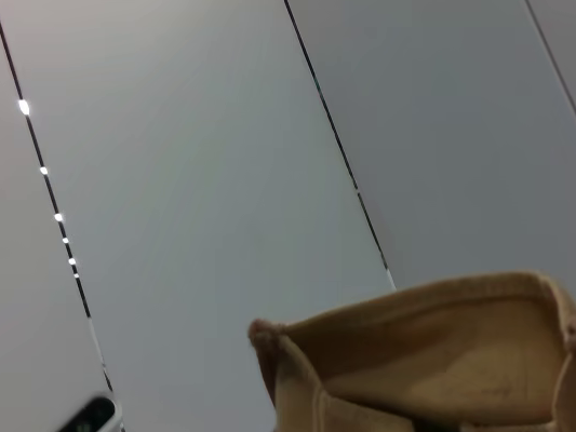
(1) Estimate, in the real 3D scene, the distance from the spot at [67, 400] to the spot at [379, 86].
Solution: 55.3cm
(2) What's the 3D distance the spot at [461, 248] to the spot at [463, 231]?
Solution: 2.4cm
(3) Camera distance of the spot at [67, 400]?
Solution: 78.5cm
(4) does the spot at [565, 278] sit closer to the lens than the spot at [202, 167] does
Solution: Yes
(5) depth from camera for the spot at [463, 231]
Solution: 80.6cm
(6) what depth is the spot at [379, 86] at
Solution: 86.3cm
(7) Give an estimate of the distance between the spot at [410, 28] and the spot at [202, 167].
Solution: 32.3cm
